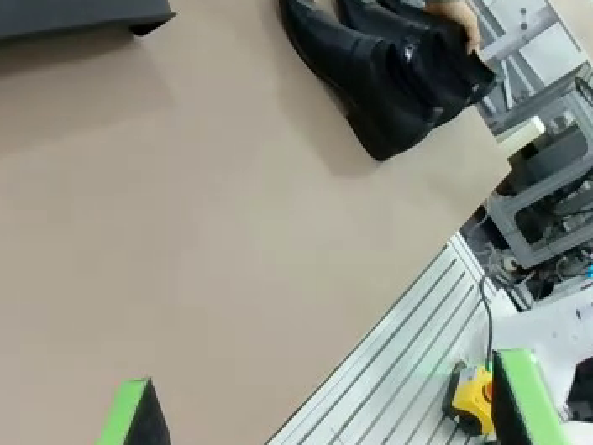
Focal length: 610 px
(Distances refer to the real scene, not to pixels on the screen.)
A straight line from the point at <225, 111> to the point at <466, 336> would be 59.0 centimetres long.
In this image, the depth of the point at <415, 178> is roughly 82.7 centimetres.
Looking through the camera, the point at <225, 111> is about 62.8 centimetres away.
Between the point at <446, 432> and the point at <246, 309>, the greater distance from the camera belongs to the point at <446, 432>.
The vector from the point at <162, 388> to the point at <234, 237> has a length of 16.7 centimetres.
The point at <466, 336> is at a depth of 98.3 centimetres.
